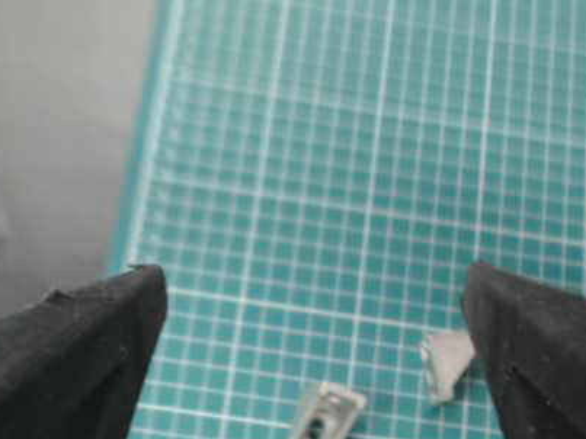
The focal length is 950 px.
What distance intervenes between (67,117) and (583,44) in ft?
0.753

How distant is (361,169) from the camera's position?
0.398 m

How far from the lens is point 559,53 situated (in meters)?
0.426

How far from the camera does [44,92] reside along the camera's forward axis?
1.284 feet

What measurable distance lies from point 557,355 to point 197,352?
26.9cm

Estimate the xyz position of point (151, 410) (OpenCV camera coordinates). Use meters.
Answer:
(-0.054, 0.074, 0.361)

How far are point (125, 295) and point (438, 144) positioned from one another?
0.951 feet

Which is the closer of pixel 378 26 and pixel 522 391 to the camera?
pixel 522 391

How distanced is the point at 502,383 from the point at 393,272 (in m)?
0.251

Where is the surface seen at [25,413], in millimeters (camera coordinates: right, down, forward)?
(-28, 20, 98)

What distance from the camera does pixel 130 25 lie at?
40.4 cm

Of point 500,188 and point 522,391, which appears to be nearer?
point 522,391

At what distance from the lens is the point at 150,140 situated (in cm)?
39.0

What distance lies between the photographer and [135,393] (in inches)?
5.54

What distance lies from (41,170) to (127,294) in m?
0.263

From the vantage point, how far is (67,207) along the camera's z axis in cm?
38.0

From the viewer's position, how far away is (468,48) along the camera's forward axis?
420 millimetres

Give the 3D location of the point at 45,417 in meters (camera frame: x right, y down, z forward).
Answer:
(-0.027, 0.022, 0.104)

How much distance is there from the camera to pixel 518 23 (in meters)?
0.427

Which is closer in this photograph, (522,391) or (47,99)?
(522,391)

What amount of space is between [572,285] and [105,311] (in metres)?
0.308
